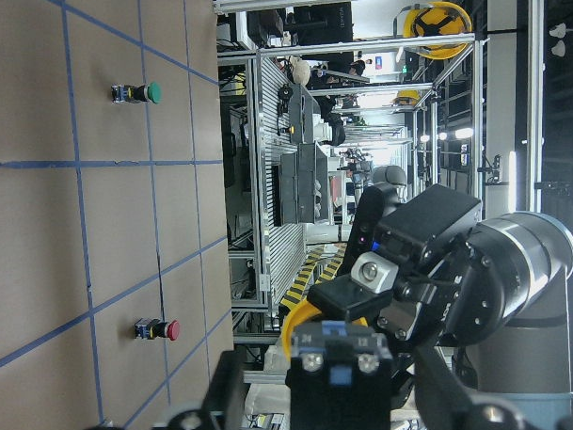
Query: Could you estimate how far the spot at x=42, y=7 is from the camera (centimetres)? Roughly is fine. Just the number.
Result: 62
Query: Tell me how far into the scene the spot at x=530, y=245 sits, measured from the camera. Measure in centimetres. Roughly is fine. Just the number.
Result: 32
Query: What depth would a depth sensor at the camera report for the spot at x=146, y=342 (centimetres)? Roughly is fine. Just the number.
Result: 89
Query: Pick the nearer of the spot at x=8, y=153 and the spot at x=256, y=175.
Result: spot at x=8, y=153
